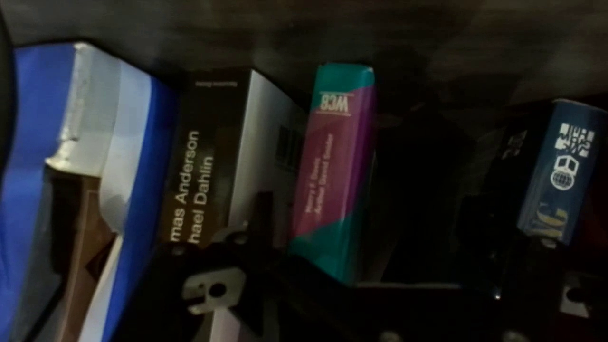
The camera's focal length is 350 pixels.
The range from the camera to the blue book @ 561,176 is 140 mm.
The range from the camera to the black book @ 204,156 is 149 mm.
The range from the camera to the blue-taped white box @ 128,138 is 148 mm.
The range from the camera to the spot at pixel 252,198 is 152 mm.
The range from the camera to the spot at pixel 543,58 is 120 mm.
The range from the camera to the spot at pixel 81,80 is 133 mm.
